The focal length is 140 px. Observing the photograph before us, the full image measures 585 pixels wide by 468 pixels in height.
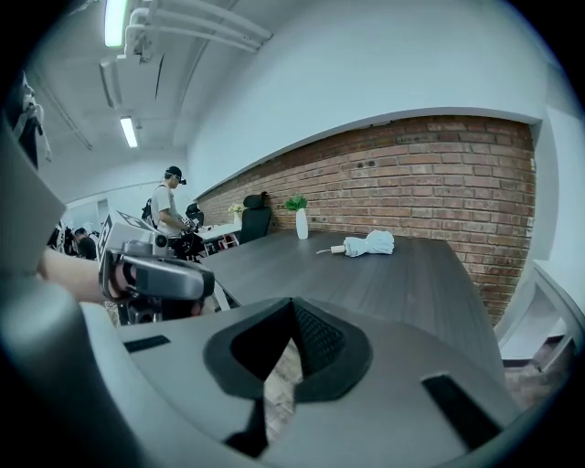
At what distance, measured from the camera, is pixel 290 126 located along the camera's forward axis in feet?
2.894

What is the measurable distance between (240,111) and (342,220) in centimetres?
161.0

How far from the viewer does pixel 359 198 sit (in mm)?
824

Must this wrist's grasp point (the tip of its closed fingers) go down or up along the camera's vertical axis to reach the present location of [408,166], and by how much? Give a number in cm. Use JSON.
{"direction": "up", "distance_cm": 40.7}

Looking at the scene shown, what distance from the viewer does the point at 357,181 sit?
805 millimetres

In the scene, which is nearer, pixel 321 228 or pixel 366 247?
pixel 366 247

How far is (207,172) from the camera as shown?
2166 mm

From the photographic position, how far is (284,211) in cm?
130.4

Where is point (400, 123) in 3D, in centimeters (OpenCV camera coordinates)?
(60.6, -60.0, 53.2)

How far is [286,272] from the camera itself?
0.537 metres

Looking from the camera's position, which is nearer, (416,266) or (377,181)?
(416,266)

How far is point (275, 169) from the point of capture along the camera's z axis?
1.255 m

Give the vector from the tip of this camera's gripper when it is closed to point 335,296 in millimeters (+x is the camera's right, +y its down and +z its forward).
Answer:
(130, 138, 262)

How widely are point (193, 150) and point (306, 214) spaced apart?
3527mm

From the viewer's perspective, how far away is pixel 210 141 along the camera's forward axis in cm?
187.1

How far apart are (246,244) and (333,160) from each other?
0.862m

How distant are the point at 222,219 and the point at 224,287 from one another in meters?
2.302

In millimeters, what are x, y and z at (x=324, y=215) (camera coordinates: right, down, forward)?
(241, -120, 1032)

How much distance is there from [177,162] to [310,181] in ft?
13.859

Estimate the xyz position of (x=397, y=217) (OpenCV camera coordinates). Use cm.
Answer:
(61.6, -8.2, 69.6)

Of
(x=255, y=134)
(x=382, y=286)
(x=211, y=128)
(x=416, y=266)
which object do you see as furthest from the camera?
(x=211, y=128)

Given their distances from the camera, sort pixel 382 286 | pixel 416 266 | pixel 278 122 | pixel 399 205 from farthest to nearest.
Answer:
pixel 278 122 → pixel 399 205 → pixel 416 266 → pixel 382 286

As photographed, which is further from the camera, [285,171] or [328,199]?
[285,171]

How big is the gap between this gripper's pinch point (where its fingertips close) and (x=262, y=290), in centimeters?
37.9

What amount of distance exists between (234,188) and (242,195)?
25.0 cm

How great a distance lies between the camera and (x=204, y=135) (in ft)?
6.702

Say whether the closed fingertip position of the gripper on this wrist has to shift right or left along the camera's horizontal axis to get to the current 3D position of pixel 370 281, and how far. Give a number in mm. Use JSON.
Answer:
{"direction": "right", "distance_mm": 263}
